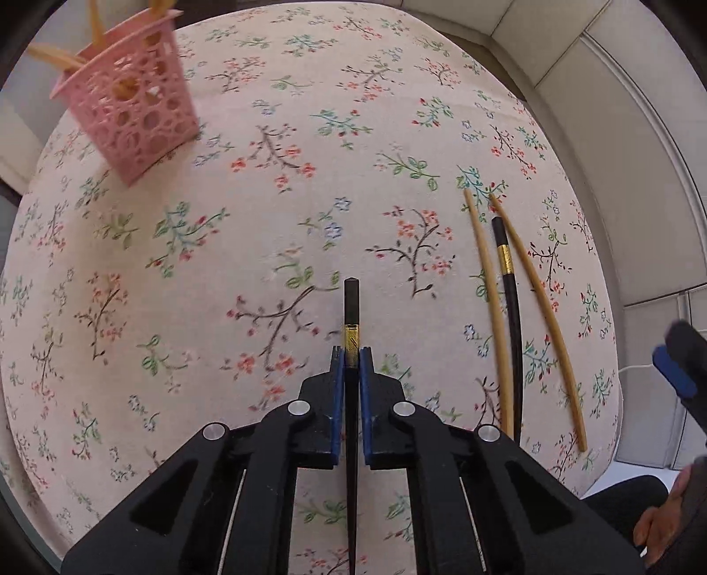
the spot at pixel [553, 286] depth (from camera)	171 mm
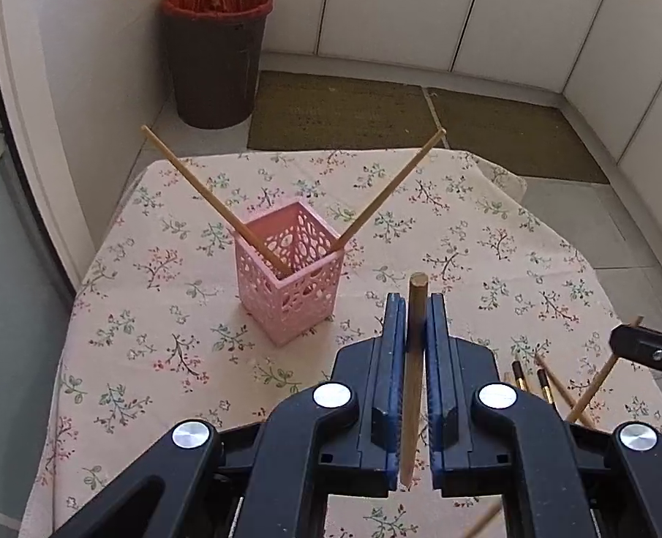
the spot at pixel [368, 313] depth (from camera)	460 mm
